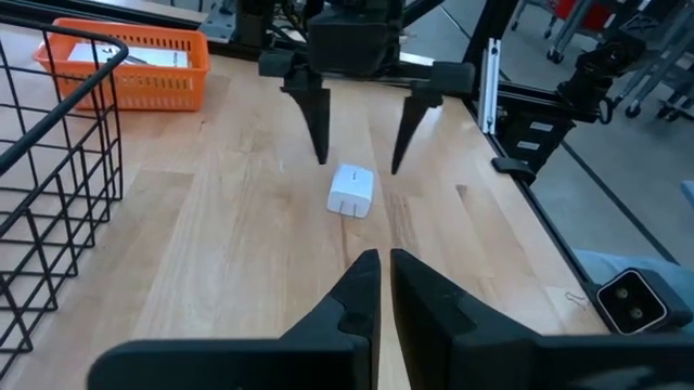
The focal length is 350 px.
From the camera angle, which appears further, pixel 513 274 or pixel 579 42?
pixel 579 42

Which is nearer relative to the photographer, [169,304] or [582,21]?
[169,304]

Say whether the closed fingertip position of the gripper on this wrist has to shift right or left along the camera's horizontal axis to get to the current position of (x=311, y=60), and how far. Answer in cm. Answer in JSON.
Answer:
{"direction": "left", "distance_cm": 3.6}

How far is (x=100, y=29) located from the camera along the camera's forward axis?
0.401m

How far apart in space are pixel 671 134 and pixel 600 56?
11.738 feet

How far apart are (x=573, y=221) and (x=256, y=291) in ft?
6.664

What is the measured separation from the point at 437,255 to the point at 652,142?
3612 millimetres

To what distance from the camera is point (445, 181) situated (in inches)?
16.33

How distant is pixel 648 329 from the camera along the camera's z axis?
0.272 metres

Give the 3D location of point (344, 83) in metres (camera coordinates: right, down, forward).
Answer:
(-0.009, -0.182, 0.557)

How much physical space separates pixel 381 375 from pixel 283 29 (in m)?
0.551

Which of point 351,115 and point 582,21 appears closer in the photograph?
point 351,115

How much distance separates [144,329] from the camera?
221 mm

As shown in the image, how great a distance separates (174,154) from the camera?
1.146 ft

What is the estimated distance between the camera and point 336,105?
496mm

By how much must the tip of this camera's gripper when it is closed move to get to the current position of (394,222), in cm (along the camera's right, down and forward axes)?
(3.3, 0.4, 23.5)

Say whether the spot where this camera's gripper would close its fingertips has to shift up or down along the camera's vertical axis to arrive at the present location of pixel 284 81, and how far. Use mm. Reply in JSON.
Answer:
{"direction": "up", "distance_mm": 120}

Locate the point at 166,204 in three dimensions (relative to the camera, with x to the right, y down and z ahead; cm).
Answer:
(-15.7, 0.5, 30.0)

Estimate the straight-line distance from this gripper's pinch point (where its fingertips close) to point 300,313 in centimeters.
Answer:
16.3

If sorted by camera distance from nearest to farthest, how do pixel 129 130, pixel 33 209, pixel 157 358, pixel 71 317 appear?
pixel 157 358 → pixel 71 317 → pixel 33 209 → pixel 129 130

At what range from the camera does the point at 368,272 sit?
0.285 feet

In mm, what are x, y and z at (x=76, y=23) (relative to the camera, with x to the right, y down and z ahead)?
(-305, -196, 388)

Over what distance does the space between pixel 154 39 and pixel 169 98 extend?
0.105m

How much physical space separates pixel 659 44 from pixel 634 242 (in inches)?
69.00

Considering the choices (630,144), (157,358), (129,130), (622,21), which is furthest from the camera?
(630,144)

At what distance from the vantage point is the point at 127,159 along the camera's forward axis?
33.0cm

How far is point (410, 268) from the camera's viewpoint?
89mm
